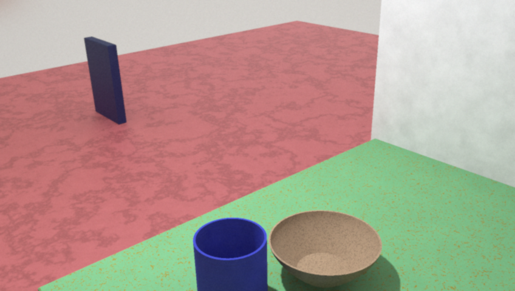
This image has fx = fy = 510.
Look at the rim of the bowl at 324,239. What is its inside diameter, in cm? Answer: 16.1
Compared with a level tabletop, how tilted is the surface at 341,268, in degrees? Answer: 0
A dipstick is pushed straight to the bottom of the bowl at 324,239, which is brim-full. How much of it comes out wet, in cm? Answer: 5.3
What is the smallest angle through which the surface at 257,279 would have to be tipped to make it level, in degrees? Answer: 90
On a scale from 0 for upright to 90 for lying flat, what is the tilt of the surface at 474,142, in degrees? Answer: 0
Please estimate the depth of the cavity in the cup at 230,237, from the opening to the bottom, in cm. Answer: 9.7
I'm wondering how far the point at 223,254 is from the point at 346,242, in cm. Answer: 19.8
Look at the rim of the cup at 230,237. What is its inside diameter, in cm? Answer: 9.3
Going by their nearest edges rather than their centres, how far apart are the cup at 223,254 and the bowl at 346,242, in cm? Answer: 1.3
